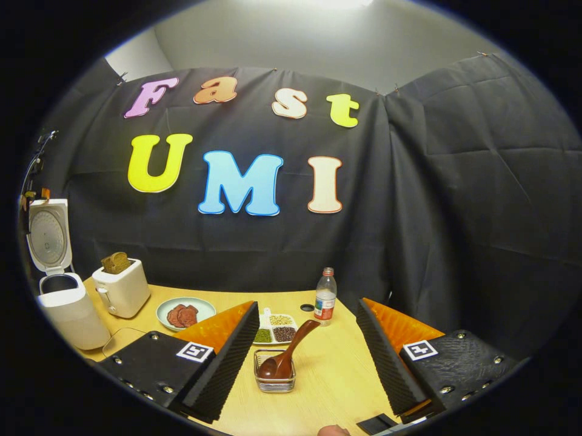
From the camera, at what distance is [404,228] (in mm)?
706

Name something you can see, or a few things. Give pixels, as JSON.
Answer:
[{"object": "wire chopstick holder", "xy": [274, 370]}, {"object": "table", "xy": [330, 375]}]

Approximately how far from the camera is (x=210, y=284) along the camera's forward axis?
2.495 ft

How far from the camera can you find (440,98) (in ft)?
1.804

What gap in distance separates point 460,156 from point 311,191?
0.678 metres

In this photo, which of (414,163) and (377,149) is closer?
(414,163)

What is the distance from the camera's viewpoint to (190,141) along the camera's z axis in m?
0.717

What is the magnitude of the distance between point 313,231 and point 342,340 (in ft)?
1.766

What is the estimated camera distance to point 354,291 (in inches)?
32.47

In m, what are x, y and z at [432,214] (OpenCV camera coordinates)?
(0.565, -0.018, 0.632)

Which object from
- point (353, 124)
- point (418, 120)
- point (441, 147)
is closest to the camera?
point (441, 147)

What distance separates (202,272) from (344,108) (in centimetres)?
118.4

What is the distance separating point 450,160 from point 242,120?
92.6cm

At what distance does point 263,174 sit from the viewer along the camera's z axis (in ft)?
2.644

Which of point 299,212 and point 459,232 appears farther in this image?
point 299,212

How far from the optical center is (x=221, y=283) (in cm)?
77.1

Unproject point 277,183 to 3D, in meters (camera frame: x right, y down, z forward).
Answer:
(-0.060, -0.168, 0.821)

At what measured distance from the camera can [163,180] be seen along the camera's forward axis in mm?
692
